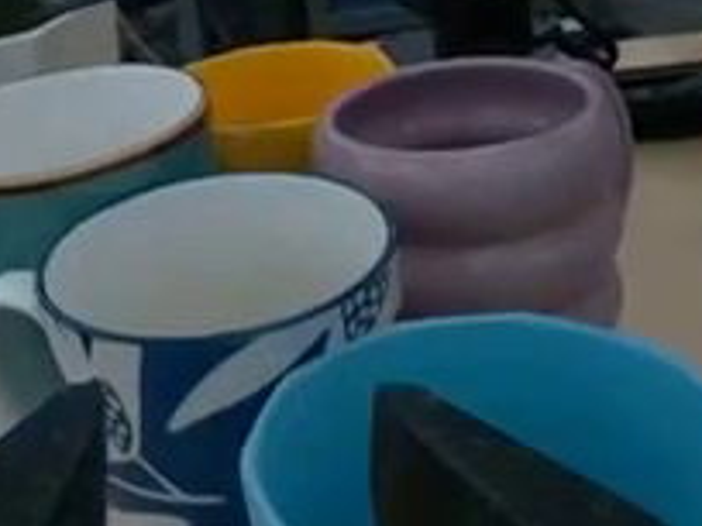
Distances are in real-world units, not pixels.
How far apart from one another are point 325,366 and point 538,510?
0.151 metres

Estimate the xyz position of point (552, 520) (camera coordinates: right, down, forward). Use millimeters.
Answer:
(13, 18, 79)

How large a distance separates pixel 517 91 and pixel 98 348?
15.6 cm

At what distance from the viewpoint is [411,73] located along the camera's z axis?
34.0cm

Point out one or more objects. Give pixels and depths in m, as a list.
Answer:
- orange mug [290,87]: 0.385 m
- blue mug [638,434]: 0.216 m
- white mug [46,170]: 0.285 m

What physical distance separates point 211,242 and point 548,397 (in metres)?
0.084

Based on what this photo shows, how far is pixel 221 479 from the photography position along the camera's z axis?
0.245 meters

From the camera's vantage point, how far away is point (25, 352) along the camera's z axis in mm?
264

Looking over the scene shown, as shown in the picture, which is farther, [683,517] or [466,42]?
[466,42]

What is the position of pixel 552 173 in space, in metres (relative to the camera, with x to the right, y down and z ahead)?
(0.048, -0.022, 0.290)

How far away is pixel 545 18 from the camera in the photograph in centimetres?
67.8

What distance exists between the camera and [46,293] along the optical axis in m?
0.246

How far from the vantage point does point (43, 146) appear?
0.981ft

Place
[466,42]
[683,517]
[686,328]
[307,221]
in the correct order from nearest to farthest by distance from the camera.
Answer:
1. [683,517]
2. [307,221]
3. [686,328]
4. [466,42]

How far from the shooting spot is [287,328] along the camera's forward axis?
9.06 inches

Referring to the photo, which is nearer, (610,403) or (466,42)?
(610,403)

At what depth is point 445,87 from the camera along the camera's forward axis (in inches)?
13.27

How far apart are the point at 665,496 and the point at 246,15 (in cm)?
274.1
